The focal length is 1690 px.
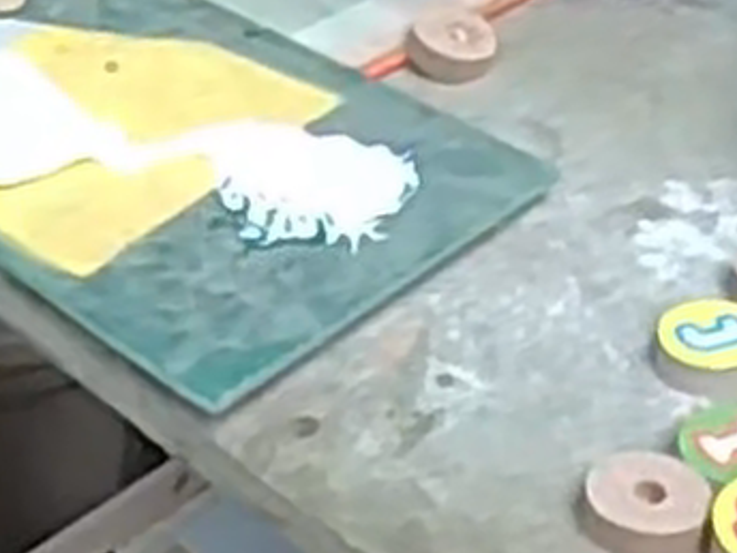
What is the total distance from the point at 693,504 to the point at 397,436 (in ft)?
0.266

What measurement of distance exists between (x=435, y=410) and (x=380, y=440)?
0.063 ft

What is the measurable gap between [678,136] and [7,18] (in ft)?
0.794

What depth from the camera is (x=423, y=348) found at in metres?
0.483

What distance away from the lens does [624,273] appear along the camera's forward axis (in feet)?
1.667

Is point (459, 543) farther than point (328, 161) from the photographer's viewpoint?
No

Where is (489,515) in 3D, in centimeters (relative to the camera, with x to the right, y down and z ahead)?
(3.0, 6.0, 43.4)

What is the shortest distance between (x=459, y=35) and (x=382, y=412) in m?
0.182

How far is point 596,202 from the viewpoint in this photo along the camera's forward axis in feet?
1.762

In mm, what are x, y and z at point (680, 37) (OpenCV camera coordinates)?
(114, -88, 622)

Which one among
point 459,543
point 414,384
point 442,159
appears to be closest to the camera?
point 459,543

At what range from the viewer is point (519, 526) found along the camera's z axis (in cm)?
43.0

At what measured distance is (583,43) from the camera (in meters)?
0.615

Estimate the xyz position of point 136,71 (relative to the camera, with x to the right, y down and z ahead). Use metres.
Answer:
(-0.081, -0.071, 0.581)

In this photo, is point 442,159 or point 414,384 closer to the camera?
point 414,384

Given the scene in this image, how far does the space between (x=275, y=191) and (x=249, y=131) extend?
31mm

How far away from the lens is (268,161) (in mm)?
533

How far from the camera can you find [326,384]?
46.9 centimetres

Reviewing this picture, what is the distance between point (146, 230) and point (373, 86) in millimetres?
101

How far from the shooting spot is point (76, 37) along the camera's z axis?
598mm

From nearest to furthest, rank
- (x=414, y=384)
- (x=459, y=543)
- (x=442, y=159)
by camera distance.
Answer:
(x=459, y=543) < (x=414, y=384) < (x=442, y=159)

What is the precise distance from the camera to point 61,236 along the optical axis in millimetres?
508
